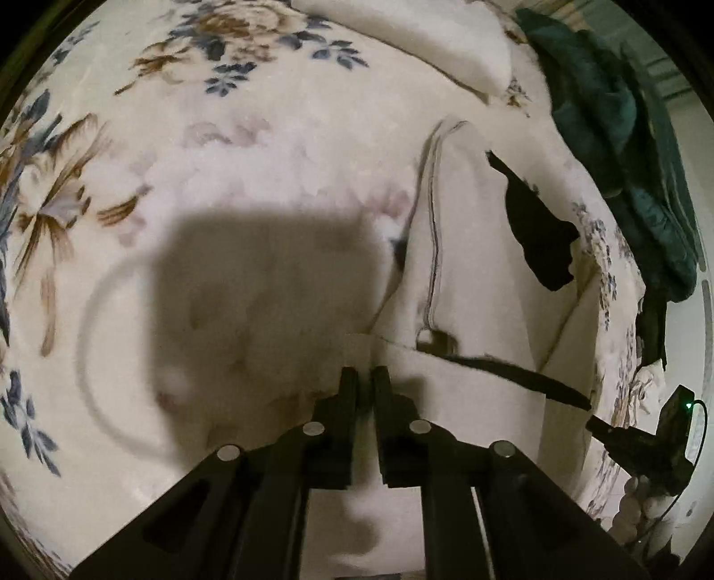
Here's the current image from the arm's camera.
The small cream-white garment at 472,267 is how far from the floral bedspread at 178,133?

around 8.3 in

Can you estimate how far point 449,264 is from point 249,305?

around 4.8 in

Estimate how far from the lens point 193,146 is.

around 4.4 in

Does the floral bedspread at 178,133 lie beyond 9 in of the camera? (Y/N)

N

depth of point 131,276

around 3.8 in

